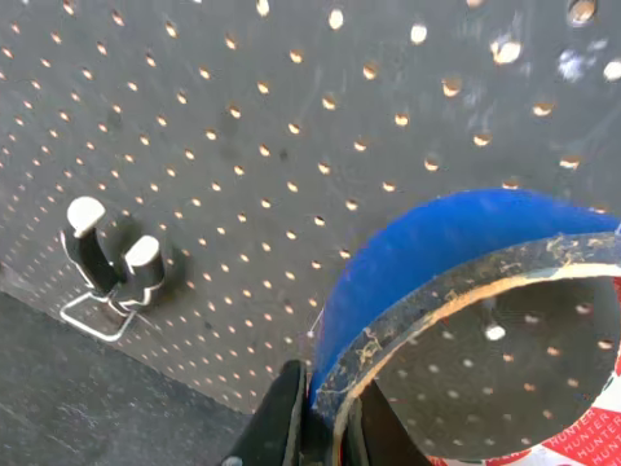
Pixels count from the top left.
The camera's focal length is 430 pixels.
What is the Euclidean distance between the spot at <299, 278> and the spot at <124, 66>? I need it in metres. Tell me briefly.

Estimated: 0.125m.

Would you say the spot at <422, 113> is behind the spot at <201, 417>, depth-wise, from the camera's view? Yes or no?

No.

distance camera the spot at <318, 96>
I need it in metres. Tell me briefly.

Close to 0.153m.

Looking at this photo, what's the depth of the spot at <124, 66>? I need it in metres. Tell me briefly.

Approximately 0.186m.

